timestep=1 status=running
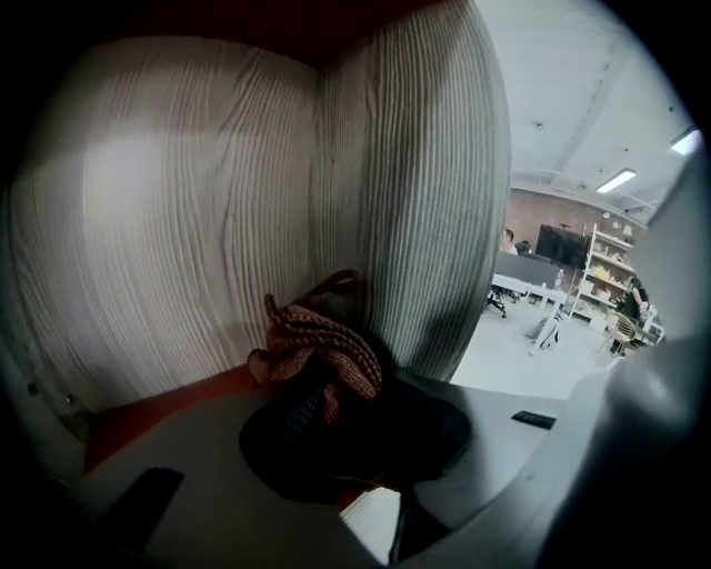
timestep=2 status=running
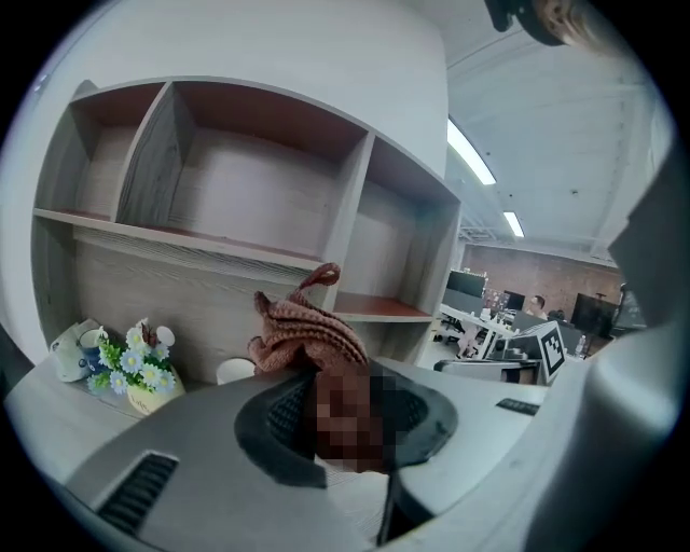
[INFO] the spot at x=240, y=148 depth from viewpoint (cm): 23
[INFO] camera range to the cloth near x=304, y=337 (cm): 8
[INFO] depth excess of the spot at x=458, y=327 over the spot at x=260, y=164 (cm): 233
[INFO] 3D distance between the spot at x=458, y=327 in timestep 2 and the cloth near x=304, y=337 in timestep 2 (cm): 341
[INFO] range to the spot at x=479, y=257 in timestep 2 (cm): 372
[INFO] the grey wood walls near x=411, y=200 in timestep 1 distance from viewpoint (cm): 7
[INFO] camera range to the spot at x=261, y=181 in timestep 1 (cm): 10
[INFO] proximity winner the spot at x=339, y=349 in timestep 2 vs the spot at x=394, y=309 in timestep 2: spot at x=339, y=349 in timestep 2
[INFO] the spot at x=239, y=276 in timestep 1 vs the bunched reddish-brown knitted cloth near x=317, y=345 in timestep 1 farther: spot at x=239, y=276 in timestep 1
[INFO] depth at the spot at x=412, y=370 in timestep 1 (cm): 10
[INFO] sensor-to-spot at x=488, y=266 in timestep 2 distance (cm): 344
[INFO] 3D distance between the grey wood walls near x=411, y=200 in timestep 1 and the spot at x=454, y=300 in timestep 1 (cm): 5
